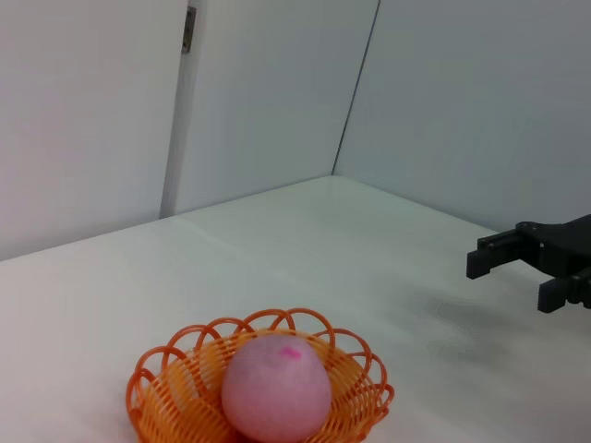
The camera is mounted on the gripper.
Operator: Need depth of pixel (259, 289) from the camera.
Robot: About 50.8 centimeters.
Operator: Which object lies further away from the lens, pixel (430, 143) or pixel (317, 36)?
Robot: Pixel (430, 143).
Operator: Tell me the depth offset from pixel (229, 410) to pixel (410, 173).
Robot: About 57.3 centimeters.
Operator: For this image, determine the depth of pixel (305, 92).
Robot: About 76.0 centimeters.
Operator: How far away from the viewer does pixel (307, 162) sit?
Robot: About 84.7 centimeters.
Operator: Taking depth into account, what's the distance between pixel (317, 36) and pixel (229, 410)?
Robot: About 55.4 centimeters.
